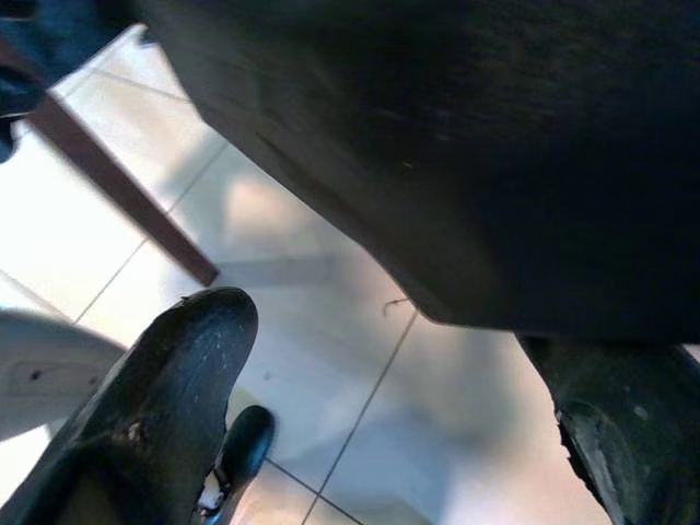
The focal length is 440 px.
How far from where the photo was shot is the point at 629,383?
0.220 feet

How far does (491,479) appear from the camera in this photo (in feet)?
1.930

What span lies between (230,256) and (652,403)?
2.727ft

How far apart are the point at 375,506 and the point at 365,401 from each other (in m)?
0.140

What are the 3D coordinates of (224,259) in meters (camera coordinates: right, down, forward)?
(-0.238, 0.005, 0.845)

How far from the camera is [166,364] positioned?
2.67 inches

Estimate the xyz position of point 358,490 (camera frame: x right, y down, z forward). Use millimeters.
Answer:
(12, 324, 610)

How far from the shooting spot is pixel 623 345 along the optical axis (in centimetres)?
7.1

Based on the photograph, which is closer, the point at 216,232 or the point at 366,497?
the point at 366,497

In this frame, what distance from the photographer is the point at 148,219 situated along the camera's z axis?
2.096 feet

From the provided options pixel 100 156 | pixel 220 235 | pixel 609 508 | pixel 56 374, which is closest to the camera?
pixel 609 508

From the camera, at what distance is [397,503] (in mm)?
594

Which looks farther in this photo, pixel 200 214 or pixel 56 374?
pixel 200 214

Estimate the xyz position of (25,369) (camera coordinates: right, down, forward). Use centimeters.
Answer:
(-20.2, 7.0, 27.6)

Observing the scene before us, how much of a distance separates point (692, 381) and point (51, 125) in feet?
1.925

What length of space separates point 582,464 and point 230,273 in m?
0.795

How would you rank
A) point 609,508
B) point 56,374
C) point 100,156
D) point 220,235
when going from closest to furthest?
point 609,508 → point 56,374 → point 100,156 → point 220,235

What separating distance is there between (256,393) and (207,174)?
0.512 metres

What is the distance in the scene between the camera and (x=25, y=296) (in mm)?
856

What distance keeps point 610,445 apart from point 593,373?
0.036 feet

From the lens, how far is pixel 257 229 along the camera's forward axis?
87.6 cm

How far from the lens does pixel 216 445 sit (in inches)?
3.26

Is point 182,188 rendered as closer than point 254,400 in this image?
No
